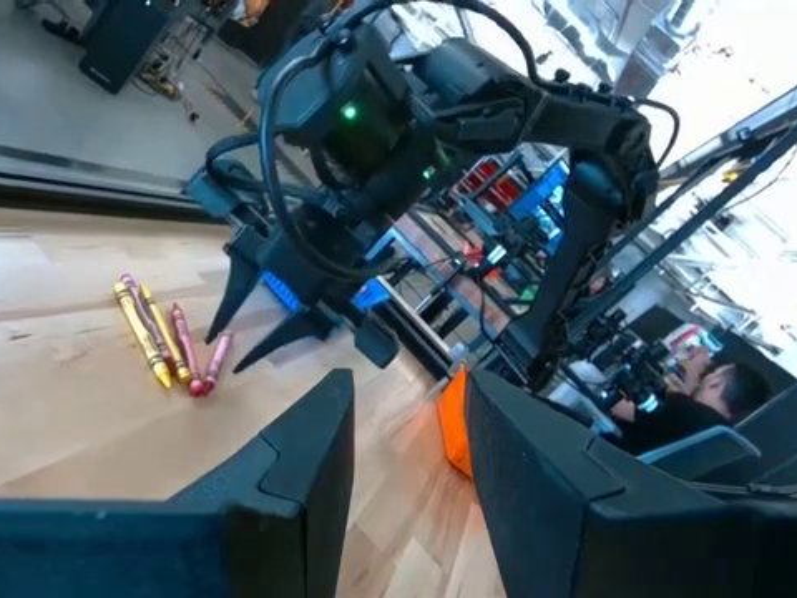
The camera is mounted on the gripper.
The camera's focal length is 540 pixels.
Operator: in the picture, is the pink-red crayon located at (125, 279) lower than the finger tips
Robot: no
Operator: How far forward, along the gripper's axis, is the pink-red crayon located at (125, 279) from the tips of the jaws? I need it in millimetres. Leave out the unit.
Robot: 282
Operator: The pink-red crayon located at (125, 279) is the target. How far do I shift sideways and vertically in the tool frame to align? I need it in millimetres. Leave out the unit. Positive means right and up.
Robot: -190, -64
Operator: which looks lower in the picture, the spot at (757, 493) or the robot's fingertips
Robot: the spot at (757, 493)
